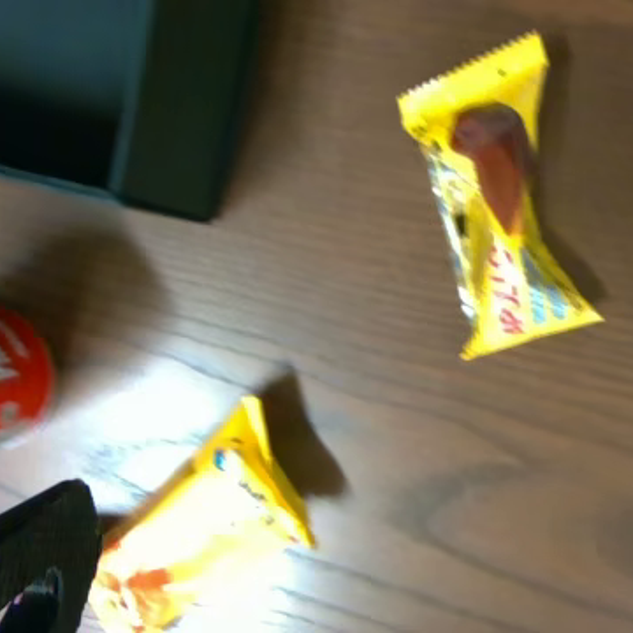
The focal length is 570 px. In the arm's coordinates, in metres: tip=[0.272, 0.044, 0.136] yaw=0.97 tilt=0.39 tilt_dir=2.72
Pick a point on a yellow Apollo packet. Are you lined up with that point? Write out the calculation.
Yellow Apollo packet: pixel (470, 111)
Spot straight below the gripper: (392, 379)
Error right in the picture ≈ 0.029 m
Error up in the picture ≈ 0.103 m
Picture right, in the arm's axes = (cos(yaw), sin(yaw)) = (cos(0.97), sin(0.97)) = (0.565, 0.825)
Picture up, in the arm's axes = (-sin(yaw), cos(yaw)) = (-0.825, 0.565)
Move = error right * picture right + error up * picture up = 0.029 * (0.565, 0.825) + 0.103 * (-0.825, 0.565) = (-0.069, 0.082) m
New position = tip + move = (0.272, 0.044) + (-0.069, 0.082) = (0.203, 0.126) m
Distance to move = sqrt((-0.069)^2 + 0.082^2) = 0.107 m
Lined up (within 0.02 m)? 0.107 >= 0.02, so no
